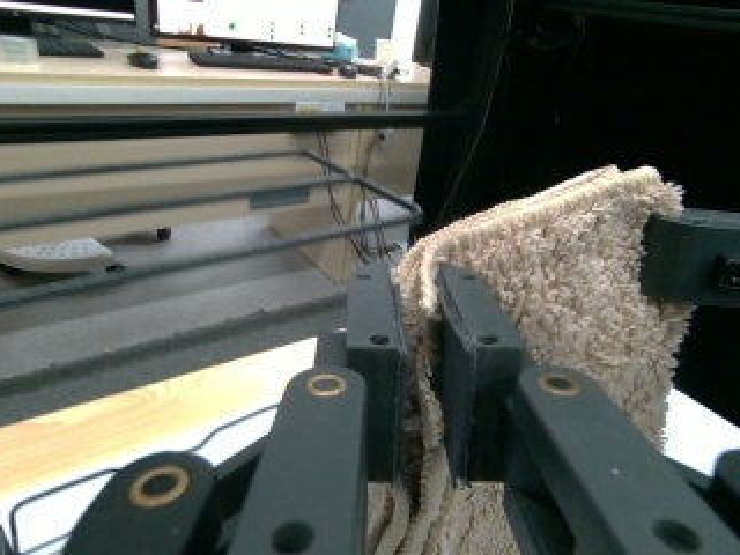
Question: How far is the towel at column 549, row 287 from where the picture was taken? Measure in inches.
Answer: 5.1 inches

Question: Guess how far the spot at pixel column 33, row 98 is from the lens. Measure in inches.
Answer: 41.4 inches

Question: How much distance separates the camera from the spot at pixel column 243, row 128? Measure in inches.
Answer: 41.5 inches

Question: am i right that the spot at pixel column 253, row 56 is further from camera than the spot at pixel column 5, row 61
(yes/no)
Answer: yes

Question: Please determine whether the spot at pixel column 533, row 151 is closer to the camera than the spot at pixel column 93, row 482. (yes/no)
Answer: no

